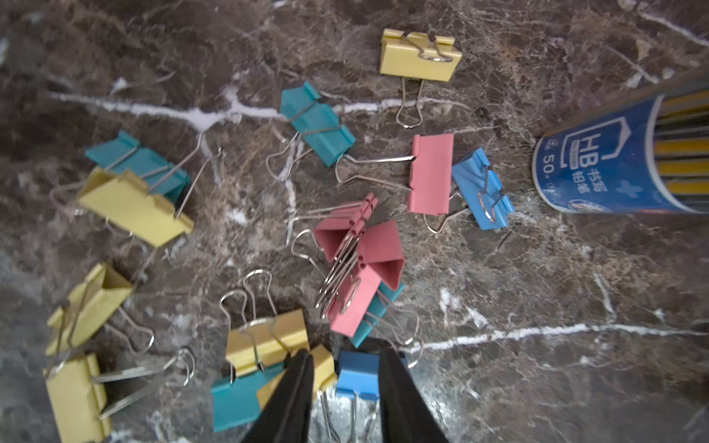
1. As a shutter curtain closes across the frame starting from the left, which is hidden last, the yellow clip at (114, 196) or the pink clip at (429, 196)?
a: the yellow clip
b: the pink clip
b
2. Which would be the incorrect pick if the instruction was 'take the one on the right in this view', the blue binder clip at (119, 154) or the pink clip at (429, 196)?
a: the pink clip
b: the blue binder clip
b
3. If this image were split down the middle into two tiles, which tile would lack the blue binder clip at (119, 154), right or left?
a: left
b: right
b
